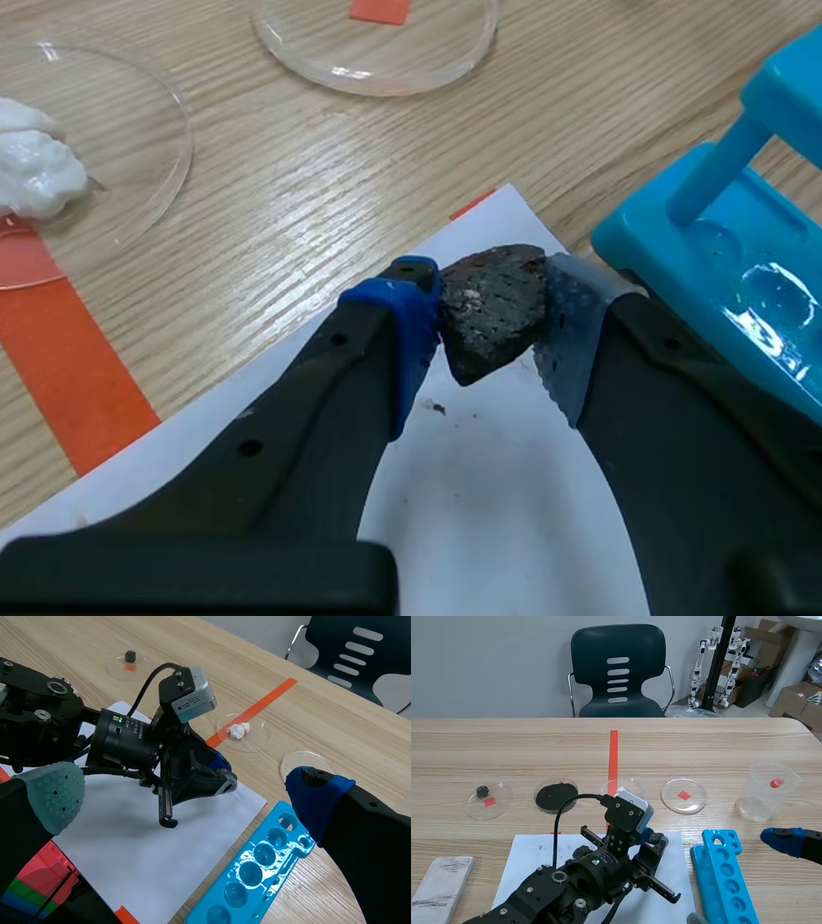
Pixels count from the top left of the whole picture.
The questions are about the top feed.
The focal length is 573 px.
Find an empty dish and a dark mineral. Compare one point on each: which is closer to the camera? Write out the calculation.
Empty dish: at (441, 35), depth ≈ 21.2 cm
Dark mineral: at (492, 303), depth ≈ 11.7 cm
Comparison: 11.7 < 21.2
Closer: dark mineral
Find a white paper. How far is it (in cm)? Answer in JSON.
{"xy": [514, 503], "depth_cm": 13.8}
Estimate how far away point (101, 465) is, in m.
0.129
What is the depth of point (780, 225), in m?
0.174
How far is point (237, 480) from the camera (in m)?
0.068
